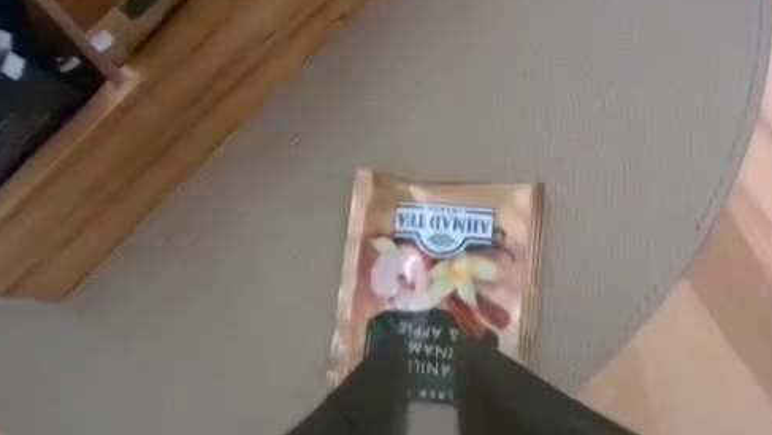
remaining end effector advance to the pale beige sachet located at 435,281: 0.062 meters
